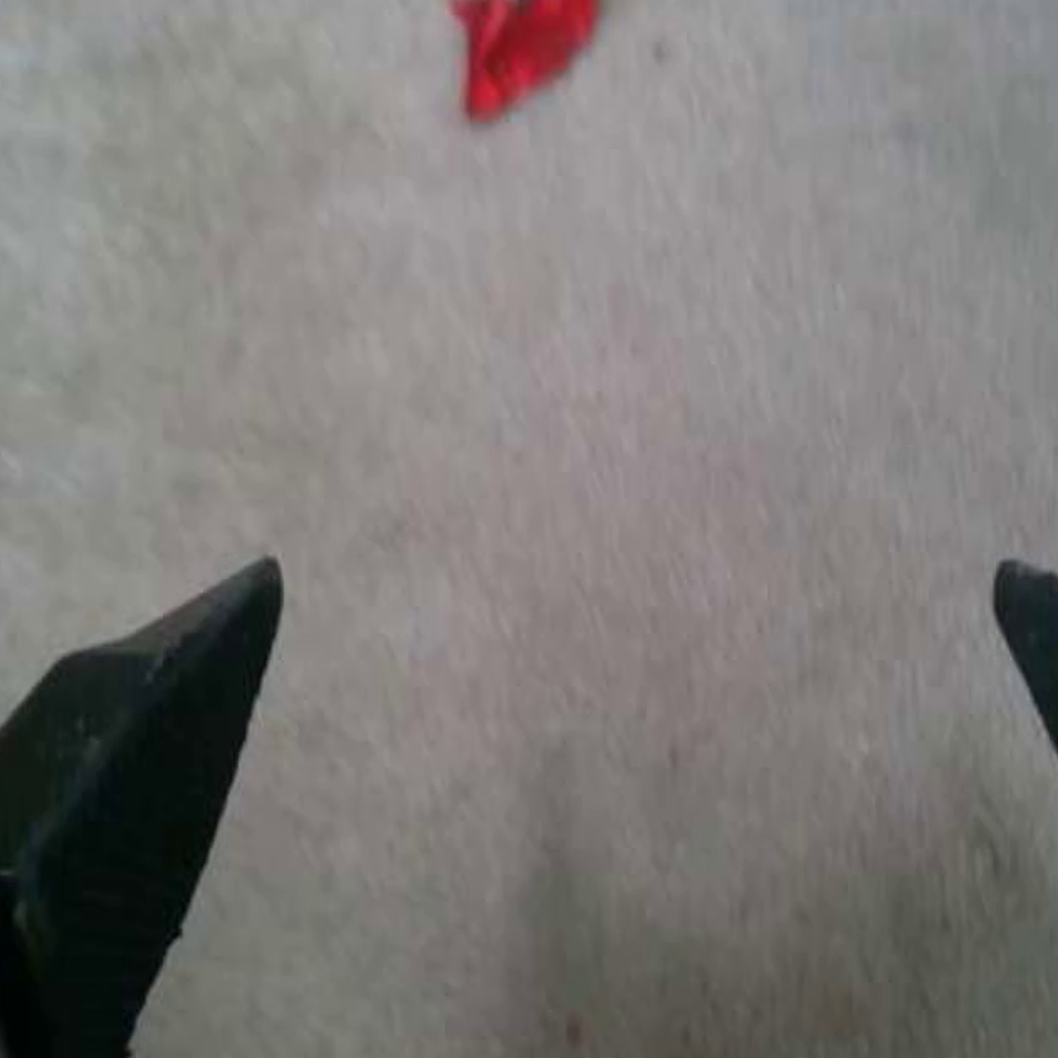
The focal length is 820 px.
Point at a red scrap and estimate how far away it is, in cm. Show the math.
Pixel: (524, 29)
Edge pixels: (464, 47), (591, 32)
Size in pixels = sqrt((591 - 464)^2 + (47 - 32)^2) = 128 px
Physical size: about 5.5 cm
Depth = focal length * physical size / size in pixels = 820 * 5.5 / 128 = 35.2 cm
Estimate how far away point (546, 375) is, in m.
0.273
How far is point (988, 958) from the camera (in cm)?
19.5
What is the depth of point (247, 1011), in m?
0.194
